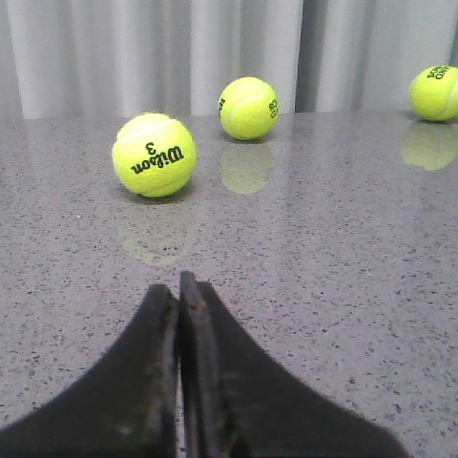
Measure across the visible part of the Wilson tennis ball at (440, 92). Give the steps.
True span ≈ 6.5 cm
Edge pixels: (440, 65), (440, 120)
Span in pixels = 120 − 65 = 55 px
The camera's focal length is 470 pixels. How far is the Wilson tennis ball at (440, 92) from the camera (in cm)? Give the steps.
Depth = focal length × true span / span in pixels = 470 × 6.5 / 55 = 55.5 cm
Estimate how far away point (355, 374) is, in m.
0.21
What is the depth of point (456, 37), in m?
0.64
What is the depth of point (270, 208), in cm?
37.1
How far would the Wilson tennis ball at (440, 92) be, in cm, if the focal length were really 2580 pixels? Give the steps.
Depth = focal length × true span / span in pixels = 2580 × 6.5 / 55 = 304.9 cm
